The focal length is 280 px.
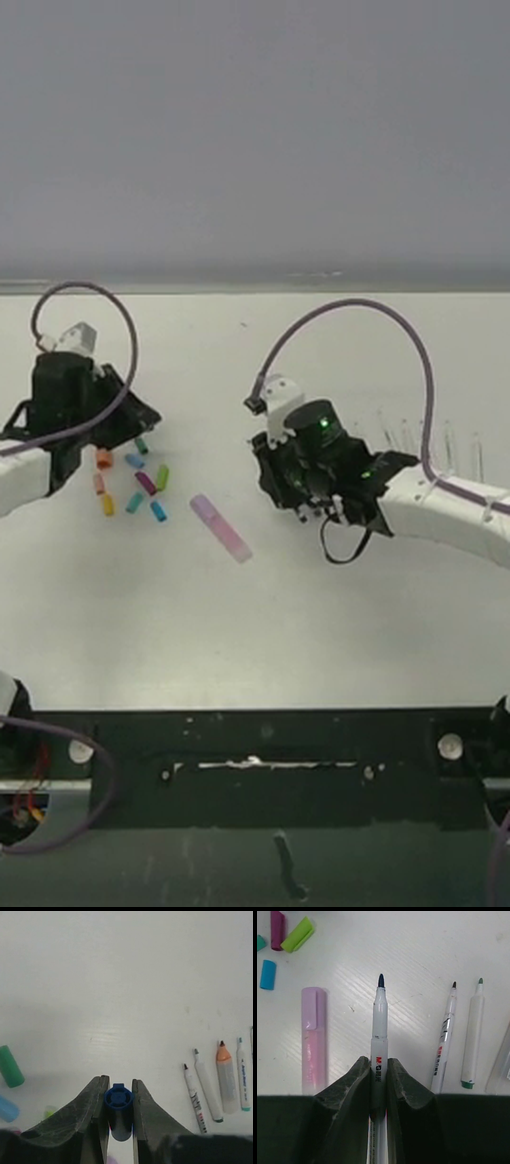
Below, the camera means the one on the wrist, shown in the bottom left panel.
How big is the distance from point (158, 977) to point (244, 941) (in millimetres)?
200

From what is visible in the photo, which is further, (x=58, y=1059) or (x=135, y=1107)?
(x=58, y=1059)

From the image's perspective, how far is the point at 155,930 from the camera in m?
0.31

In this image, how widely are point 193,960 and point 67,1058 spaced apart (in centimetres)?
20.6

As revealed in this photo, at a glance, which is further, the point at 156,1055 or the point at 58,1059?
the point at 156,1055

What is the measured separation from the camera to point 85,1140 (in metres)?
0.07

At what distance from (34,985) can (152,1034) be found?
13.4cm

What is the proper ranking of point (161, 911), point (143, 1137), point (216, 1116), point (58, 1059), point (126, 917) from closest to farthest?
point (143, 1137)
point (58, 1059)
point (126, 917)
point (161, 911)
point (216, 1116)

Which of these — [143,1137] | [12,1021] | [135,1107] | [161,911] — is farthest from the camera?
[161,911]

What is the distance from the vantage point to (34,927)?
0.22 meters

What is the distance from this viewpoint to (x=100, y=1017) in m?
0.26

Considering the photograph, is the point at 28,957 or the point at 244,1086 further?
the point at 244,1086

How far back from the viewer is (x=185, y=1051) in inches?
13.05

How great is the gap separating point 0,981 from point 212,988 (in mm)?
266

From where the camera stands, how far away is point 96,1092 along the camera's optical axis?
0.377 feet

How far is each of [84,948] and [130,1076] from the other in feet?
0.42

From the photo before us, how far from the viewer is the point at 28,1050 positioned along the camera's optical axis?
21.6cm

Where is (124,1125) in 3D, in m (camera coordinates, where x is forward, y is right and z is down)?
(0.122, -0.001, 0.040)

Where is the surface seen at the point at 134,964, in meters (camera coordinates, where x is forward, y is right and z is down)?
(0.287, 0.008, -0.074)

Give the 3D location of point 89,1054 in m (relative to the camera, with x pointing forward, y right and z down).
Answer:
(0.250, -0.033, 0.016)

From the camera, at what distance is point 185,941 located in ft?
1.11

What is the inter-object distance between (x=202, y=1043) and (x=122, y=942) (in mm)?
162

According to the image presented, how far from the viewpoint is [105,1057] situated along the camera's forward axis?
0.855ft
